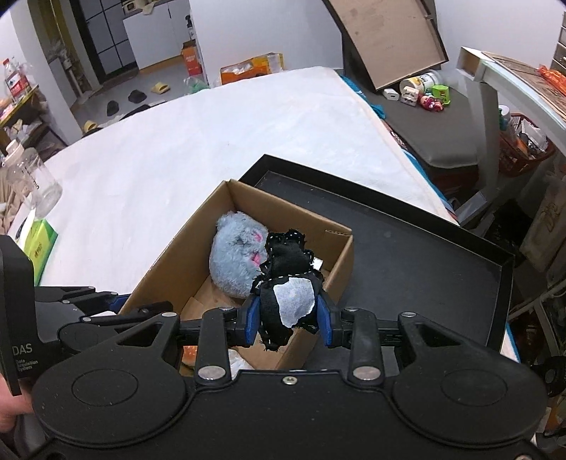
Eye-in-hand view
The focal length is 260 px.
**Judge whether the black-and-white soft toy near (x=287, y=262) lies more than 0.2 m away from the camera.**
No

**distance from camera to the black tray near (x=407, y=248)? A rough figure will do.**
0.33 m

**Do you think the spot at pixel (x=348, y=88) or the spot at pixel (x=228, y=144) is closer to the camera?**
The spot at pixel (x=228, y=144)

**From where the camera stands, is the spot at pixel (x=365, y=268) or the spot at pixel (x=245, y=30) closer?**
The spot at pixel (x=365, y=268)

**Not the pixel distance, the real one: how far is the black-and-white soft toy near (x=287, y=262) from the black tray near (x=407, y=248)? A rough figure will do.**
0.25 m

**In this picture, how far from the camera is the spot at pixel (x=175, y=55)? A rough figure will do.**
2.01 m

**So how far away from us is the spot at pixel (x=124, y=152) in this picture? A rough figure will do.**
0.52 m

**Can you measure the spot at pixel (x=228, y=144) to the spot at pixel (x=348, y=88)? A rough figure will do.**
0.34 m

